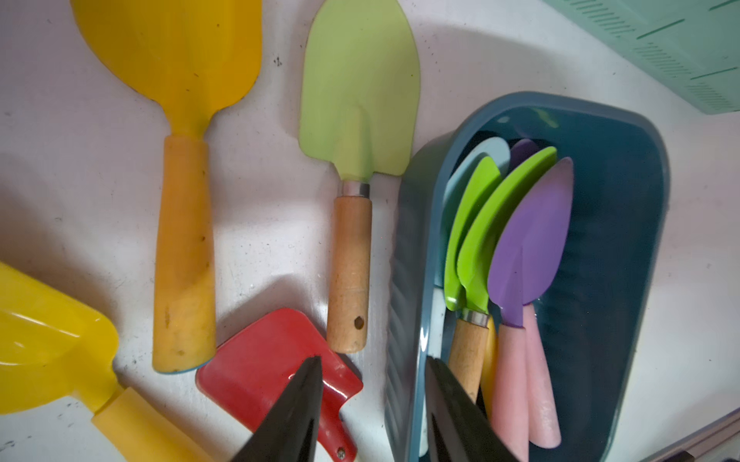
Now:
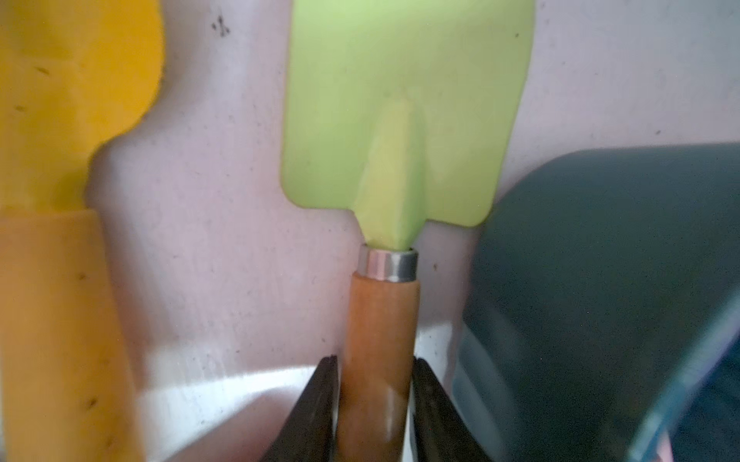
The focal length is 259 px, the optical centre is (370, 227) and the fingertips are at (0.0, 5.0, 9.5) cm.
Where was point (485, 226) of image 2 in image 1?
[404, 174]
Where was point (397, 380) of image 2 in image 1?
[362, 243]
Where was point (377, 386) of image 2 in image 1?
[352, 247]
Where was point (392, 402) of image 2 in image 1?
[360, 253]
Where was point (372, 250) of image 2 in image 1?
[345, 182]
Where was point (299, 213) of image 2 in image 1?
[308, 160]
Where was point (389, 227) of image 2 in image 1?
[353, 170]
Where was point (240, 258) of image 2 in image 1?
[275, 183]
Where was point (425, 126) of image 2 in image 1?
[369, 121]
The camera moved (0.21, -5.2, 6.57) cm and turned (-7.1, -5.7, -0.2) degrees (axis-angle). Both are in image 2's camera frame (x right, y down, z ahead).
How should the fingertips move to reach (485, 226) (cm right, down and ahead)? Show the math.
Same point in image 1: (404, 174)
Lens distortion: small
With the camera's turn undone = (404, 174) rotated by (7.1, 5.7, 0.2) degrees = (433, 138)
Parallax in y = 138 - 226 = -88 px
Pixels from centre = 138 - 227 = -89 px
Depth = (focal length · move down - pixels from centre · move ahead) / parallax = (259 · (-5.2) - (-89) · 6.57) / (-88) = (-1346.8 - (-584.73)) / (-88) = -762.07 / (-88) = 8.7 cm
Right of the camera = (x - centre x) · depth / focal length = (485 - 370) · 8.7 / 259 = 3.9 cm
Down from the camera = (y - centre y) · depth / focal length = (226 - 227) · 8.7 / 259 = 0.0 cm
From the fingertips = (right, down, depth) - fingertips = (3.9, 0.0, 8.7) - (0.0, 5.0, 9.5) = (3.9, -5.0, -0.8) cm
Between the fingers? no
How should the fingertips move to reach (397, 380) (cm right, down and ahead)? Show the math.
Same point in image 1: (362, 243)
Lens distortion: small
With the camera's turn undone = (362, 243) rotated by (7.1, 5.7, 0.2) degrees = (388, 211)
Parallax in y = 211 - 380 = -169 px
Pixels from centre = 211 - 227 = -16 px
Depth = (focal length · move down - pixels from centre · move ahead) / parallax = (259 · (-5.2) - (-16) · 6.57) / (-169) = (-1346.8 - (-105.12)) / (-169) = -1241.68 / (-169) = 7.3 cm
Right of the camera ≈ 0.8 cm
Down from the camera ≈ 4.1 cm
From the fingertips = (right, down, depth) - fingertips = (0.8, 4.1, 7.3) - (0.0, 5.0, 9.5) = (0.8, -0.9, -2.2) cm
Between the fingers? no
